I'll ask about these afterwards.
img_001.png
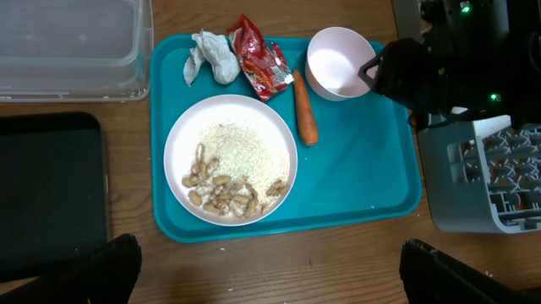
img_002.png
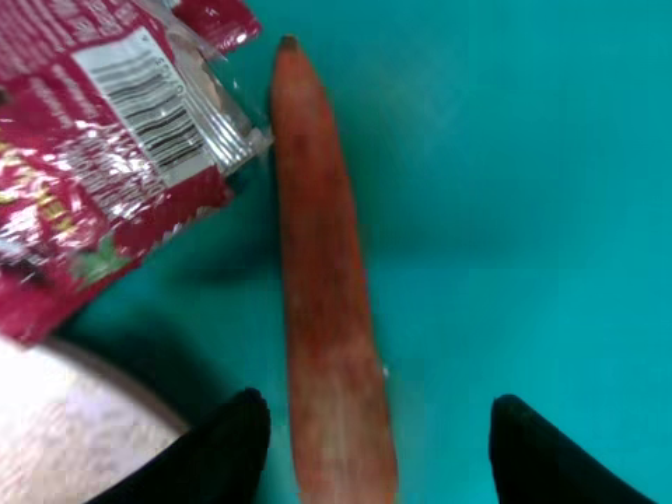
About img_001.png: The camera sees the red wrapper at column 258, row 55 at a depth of 43 centimetres.
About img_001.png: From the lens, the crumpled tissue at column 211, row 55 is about 38 centimetres away.
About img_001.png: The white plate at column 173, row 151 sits 38 centimetres from the camera.
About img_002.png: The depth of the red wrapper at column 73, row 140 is 10 centimetres.
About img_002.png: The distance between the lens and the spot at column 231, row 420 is 8 centimetres.
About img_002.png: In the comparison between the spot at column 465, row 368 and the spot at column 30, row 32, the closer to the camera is the spot at column 30, row 32.
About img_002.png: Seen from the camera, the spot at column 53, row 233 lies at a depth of 10 centimetres.
